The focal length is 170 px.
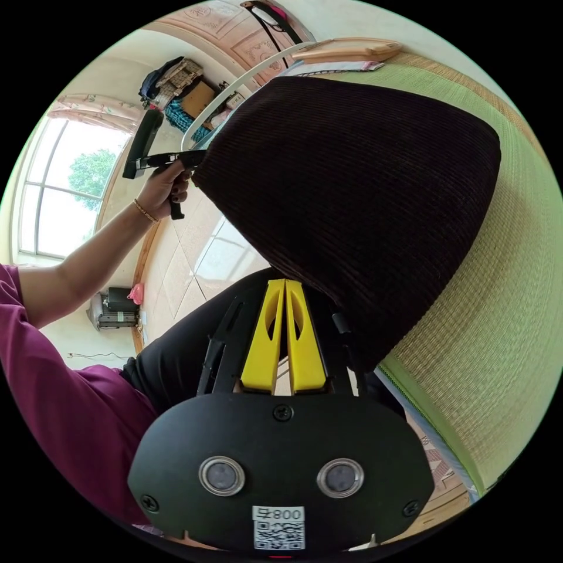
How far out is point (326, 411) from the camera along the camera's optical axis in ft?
0.145

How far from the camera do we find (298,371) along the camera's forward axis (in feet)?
0.211

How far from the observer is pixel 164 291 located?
1966 mm

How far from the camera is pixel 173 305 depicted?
1804mm

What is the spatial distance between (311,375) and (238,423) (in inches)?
1.36

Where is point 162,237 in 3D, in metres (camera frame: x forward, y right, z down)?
(2.205, -1.997, -0.797)

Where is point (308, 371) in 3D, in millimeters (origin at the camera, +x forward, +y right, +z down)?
(64, 10, 36)

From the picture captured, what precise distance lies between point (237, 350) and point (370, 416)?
6.1 centimetres

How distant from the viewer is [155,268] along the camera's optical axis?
2.222 meters

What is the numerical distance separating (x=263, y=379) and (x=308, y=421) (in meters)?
0.026

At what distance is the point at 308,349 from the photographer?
2.87 inches

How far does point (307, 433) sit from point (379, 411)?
1.05 inches

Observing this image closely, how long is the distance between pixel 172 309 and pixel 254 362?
2263 mm

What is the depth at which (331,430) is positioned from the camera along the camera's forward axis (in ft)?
0.129

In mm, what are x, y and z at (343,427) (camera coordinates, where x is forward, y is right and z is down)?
(39, 19, 45)

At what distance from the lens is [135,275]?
101.37 inches

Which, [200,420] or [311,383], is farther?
[311,383]

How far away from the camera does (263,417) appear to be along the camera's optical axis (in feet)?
0.140
